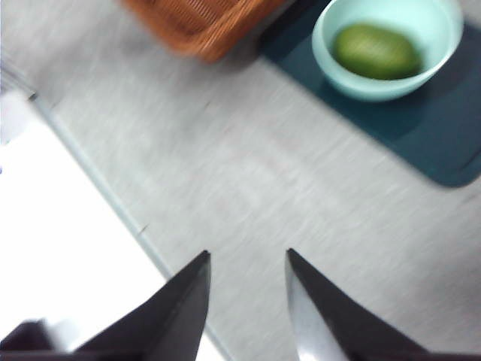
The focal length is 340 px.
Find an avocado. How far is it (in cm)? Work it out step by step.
Pixel: (374, 52)
Opposite edges: (335, 42), (421, 63)
Size in the image = √((421 - 335)² + (63 - 42)²) = 89 px
Actual size ≈ 8.1 cm
Depth = focal length × actual size / size in the image = 340 × 8.1 / 89 = 30.9 cm
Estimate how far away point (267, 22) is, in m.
0.412
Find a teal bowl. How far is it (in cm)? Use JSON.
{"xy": [431, 22], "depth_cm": 31.6}
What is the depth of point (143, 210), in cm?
36.8
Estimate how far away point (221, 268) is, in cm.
32.8
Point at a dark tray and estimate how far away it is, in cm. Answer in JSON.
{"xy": [430, 127], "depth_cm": 32.2}
